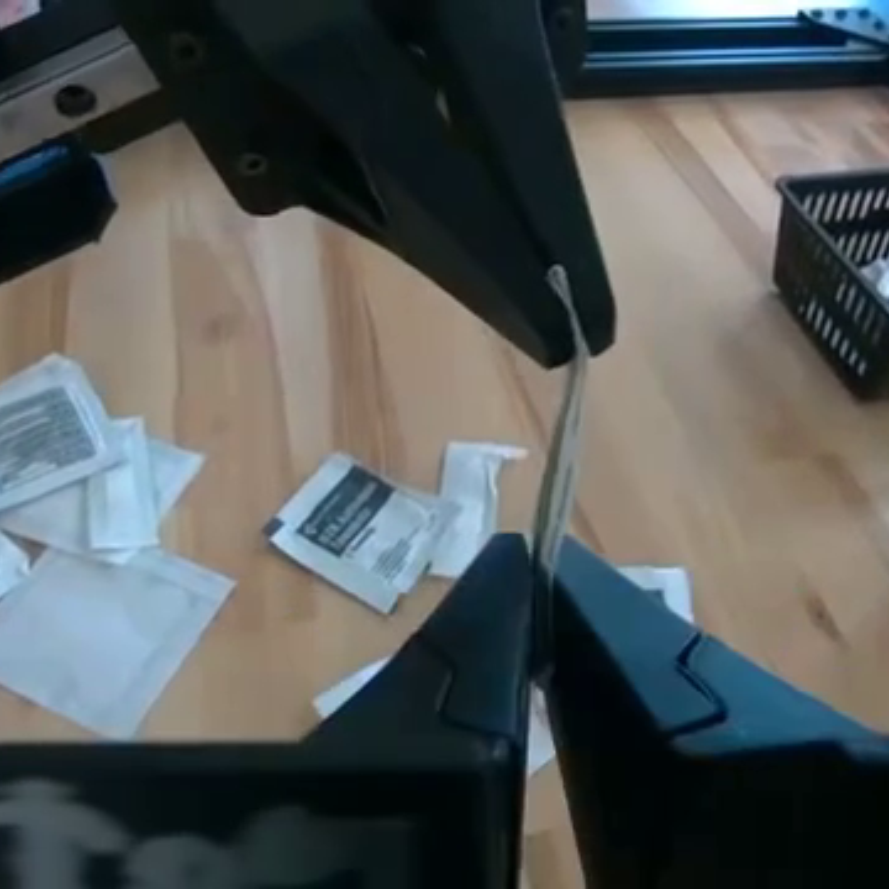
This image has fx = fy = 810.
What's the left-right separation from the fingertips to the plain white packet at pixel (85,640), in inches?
Roughly 5.3 in to the left for the plain white packet at pixel (85,640).
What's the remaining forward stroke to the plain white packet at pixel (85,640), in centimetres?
It's 11.9 cm.
